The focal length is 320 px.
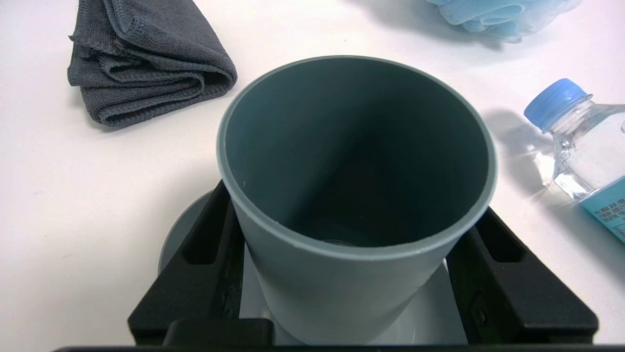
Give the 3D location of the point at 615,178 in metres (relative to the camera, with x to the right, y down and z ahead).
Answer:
(0.165, 0.000, 0.170)

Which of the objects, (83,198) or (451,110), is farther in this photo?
(83,198)

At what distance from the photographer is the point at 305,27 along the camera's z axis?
0.291 m

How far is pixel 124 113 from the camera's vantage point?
21.5cm

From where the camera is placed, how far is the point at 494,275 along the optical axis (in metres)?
0.074

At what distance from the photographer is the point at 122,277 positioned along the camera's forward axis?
6.59 inches

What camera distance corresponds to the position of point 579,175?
18.7cm

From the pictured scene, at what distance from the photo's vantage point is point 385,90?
4.19 inches

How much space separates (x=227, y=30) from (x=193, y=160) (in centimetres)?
14.3

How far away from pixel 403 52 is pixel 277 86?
0.709 ft

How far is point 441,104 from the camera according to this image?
9.5cm

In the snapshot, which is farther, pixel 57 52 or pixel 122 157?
pixel 57 52

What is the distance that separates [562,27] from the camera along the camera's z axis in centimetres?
30.8

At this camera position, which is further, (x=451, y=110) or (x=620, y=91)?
(x=620, y=91)

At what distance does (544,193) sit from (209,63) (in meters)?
0.241

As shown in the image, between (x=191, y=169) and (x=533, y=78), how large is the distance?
284mm

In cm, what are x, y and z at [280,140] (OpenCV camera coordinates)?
(-1.1, -1.4, 11.5)
